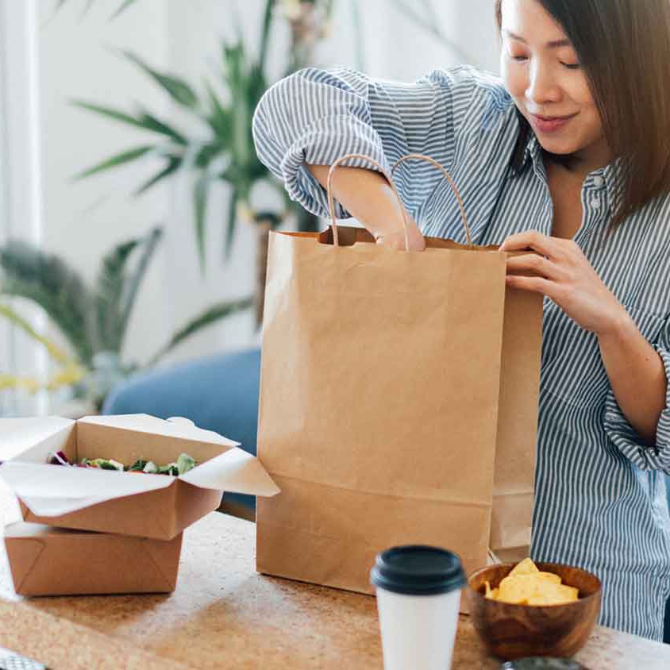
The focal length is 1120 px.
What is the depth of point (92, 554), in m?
0.956
